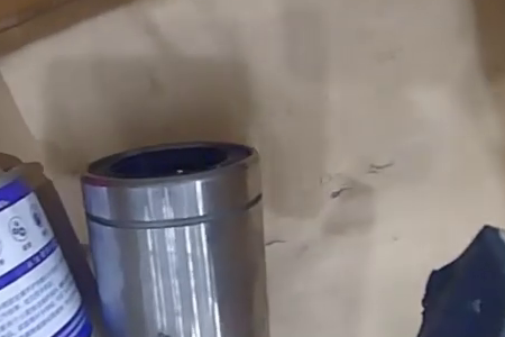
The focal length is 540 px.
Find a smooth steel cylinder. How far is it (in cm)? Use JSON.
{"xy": [174, 217], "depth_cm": 13.2}
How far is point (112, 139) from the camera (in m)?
0.180
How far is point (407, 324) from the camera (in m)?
0.189
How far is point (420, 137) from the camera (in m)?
0.169
